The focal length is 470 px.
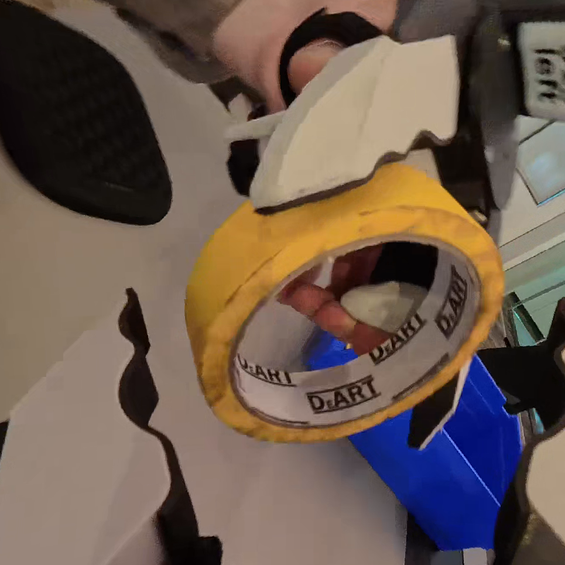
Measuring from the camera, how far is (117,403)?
0.296ft

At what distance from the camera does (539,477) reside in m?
0.066

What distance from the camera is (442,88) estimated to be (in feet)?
0.464

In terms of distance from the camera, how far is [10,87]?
0.364 metres

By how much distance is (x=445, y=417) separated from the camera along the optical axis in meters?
0.174

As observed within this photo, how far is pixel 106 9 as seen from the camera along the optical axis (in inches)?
20.95

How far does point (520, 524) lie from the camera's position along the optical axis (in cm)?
6.1

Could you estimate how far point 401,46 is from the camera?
12.1 centimetres

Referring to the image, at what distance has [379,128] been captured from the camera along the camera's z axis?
11.3 centimetres

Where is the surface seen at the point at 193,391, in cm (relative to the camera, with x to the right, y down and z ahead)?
(-6.1, 8.5, 35.7)
